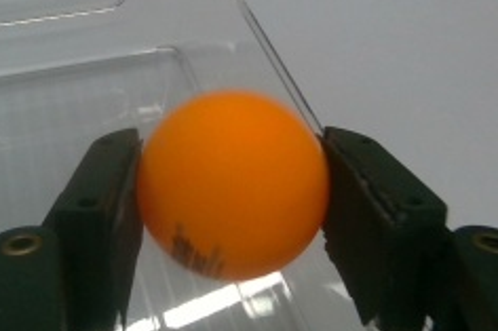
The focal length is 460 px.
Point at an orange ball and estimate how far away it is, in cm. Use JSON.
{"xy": [233, 169], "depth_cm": 7.8}
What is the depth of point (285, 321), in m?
0.194
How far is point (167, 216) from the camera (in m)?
0.083
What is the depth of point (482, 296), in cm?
5.8
